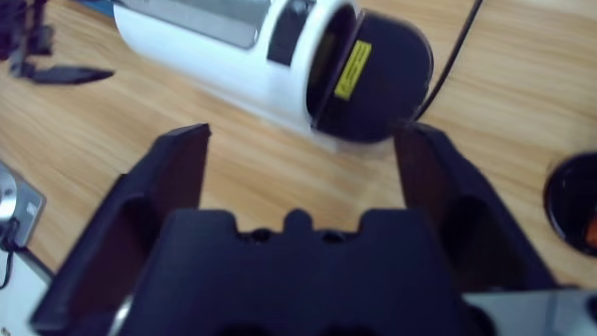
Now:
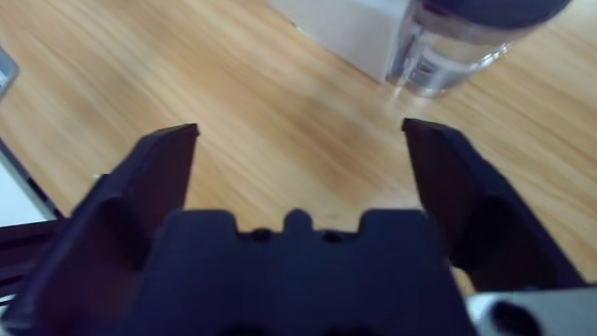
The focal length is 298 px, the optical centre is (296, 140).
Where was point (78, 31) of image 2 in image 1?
[89, 157]
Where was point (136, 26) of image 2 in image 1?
[133, 145]
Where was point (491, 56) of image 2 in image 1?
hidden
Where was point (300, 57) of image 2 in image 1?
[267, 145]
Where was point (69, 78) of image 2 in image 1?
[88, 198]
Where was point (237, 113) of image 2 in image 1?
[226, 202]
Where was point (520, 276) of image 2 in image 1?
on the gripper
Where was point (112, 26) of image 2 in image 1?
[114, 148]
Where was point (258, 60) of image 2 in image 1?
[235, 154]
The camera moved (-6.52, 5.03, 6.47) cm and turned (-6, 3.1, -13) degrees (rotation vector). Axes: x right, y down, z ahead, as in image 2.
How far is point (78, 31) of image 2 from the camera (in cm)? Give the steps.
Match in image 1: (89, 157)
Lens distortion: small
With the camera's turn undone = (89, 157) rotated by (6, -3.1, 13) degrees = (68, 75)
Shift in y = 75 - 31 = 44 px
Pixels from centre = 75 - 140 = -65 px
Depth = (focal length × move down - pixels from centre × move ahead) / shift = (298 × 5.03 - (-65) × 6.47) / 44 = (1498.94 - (-420.55)) / 44 = 1919.49 / 44 = 43.6 cm
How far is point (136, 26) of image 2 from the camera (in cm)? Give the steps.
Match in image 1: (133, 145)
Lens distortion: small
With the camera's turn undone = (133, 145) rotated by (6, -3.1, 13) degrees = (116, 73)
Shift in y = 73 - 26 = 47 px
Pixels from centre = 73 - 140 = -67 px
Depth = (focal length × move down - pixels from centre × move ahead) / shift = (298 × 5.03 - (-67) × 6.47) / 47 = (1498.94 - (-433.49)) / 47 = 1932.43 / 47 = 41.1 cm
